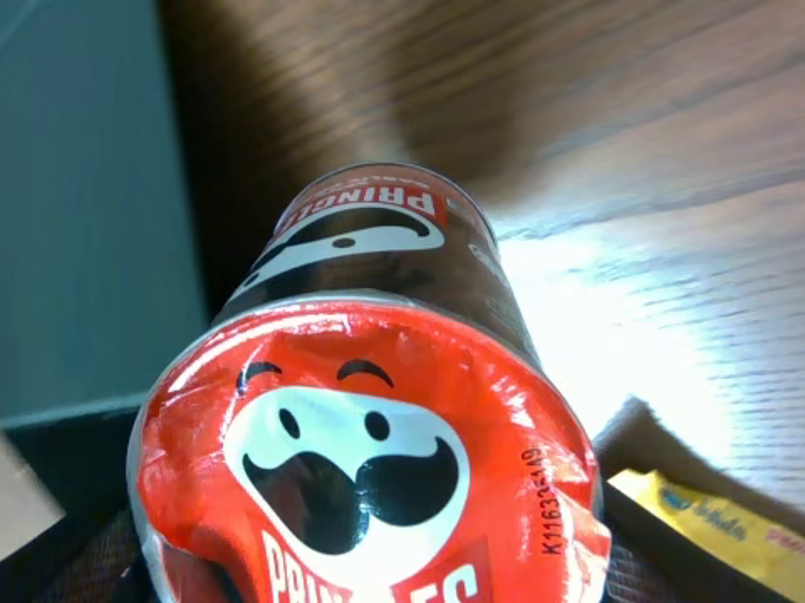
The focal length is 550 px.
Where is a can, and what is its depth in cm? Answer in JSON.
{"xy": [363, 468], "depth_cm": 7.2}
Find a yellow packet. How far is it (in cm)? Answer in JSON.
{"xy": [753, 545], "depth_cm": 19.7}
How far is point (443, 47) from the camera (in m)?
0.173
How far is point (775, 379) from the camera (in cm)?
17.6
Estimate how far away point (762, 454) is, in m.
0.191
